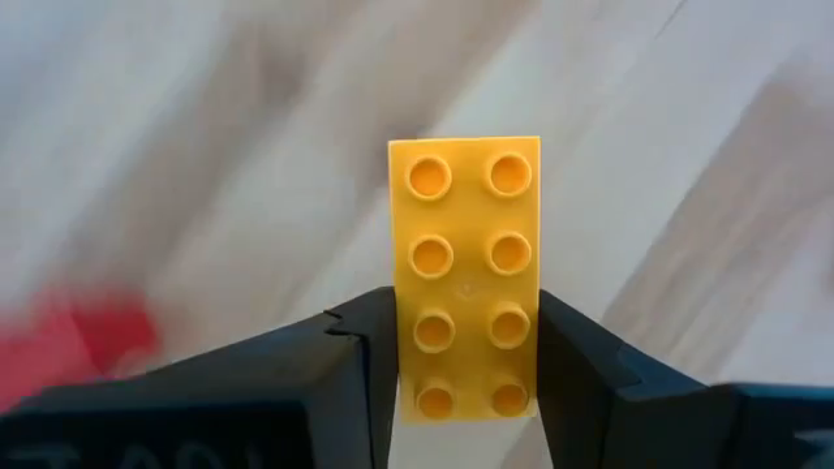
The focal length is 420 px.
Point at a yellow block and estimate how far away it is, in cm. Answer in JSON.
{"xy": [464, 180], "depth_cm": 9.4}
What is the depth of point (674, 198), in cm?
16.7
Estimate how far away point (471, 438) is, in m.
0.153
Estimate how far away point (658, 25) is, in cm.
17.4
